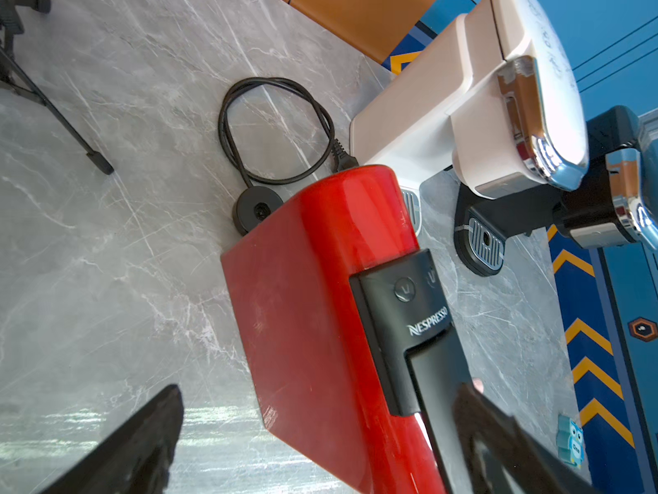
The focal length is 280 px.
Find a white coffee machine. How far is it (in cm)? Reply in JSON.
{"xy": [482, 108], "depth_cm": 27.0}
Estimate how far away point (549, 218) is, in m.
0.473
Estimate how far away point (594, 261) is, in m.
0.676
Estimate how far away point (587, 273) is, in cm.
68.4
